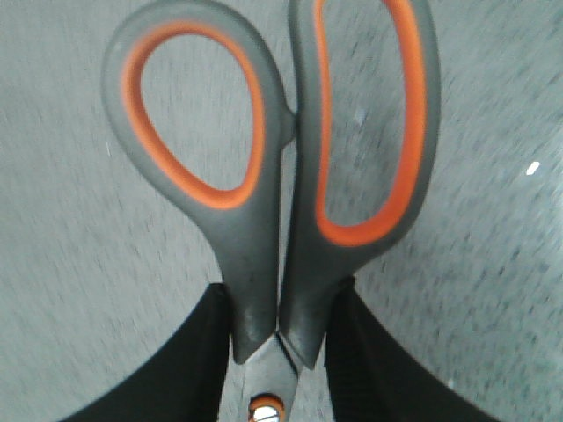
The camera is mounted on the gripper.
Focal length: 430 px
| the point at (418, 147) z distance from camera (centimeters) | 10 |
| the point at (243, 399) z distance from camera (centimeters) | 13 |
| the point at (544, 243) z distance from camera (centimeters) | 21 |
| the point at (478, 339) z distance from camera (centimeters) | 22 |
